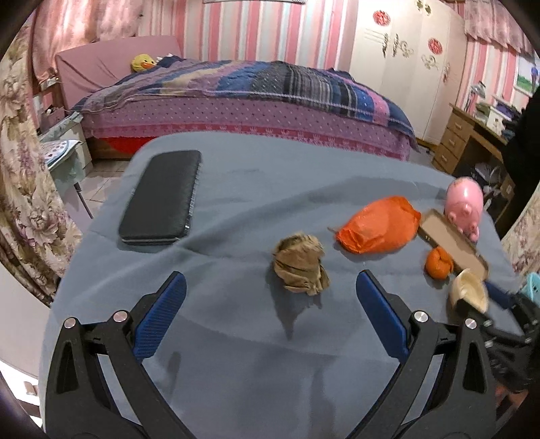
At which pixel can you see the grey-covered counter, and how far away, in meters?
[236,188], 0.244 meters

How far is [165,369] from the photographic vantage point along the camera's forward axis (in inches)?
4.16

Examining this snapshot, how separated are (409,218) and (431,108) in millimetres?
2731

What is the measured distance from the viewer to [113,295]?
0.13 m

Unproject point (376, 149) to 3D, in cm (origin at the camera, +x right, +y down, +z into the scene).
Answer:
(54.7, -33.6, 92.9)

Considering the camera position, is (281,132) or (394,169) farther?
(281,132)

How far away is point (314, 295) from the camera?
164 mm

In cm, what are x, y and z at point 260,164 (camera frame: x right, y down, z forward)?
(-1.3, -6.9, 28.3)

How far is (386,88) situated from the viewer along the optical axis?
1.77 m

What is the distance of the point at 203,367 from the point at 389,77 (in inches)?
104.27

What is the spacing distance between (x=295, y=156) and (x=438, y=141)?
2960mm

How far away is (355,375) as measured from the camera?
0.11 metres

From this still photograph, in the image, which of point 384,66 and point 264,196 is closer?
point 264,196

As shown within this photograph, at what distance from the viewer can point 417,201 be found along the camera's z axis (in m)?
0.27

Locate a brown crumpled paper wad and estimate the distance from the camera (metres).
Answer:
(300, 265), 0.154 metres

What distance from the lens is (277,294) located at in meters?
0.16

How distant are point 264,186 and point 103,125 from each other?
1.37 metres

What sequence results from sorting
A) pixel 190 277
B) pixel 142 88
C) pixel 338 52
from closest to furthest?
pixel 190 277
pixel 142 88
pixel 338 52

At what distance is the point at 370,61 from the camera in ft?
5.23
